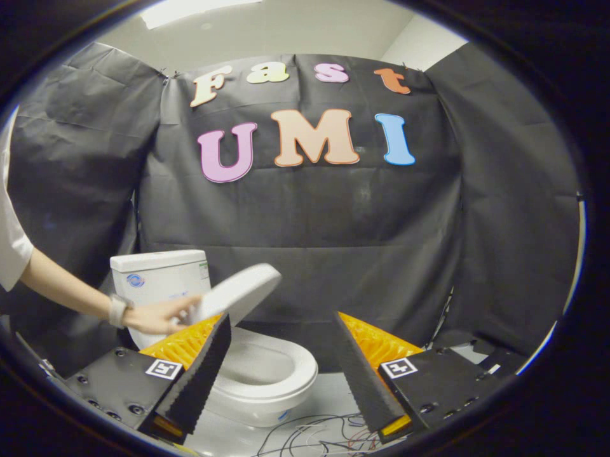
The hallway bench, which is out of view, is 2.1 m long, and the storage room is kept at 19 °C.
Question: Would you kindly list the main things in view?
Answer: Toilet, person's arm, gripper jaws, colourful letters, black backdrop, cables

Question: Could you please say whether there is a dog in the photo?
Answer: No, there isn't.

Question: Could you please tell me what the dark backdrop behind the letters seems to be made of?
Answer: Black fabric

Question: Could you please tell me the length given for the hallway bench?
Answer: The hallway bench is 2.1 m long.

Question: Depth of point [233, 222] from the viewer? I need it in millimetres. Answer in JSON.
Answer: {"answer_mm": 826}

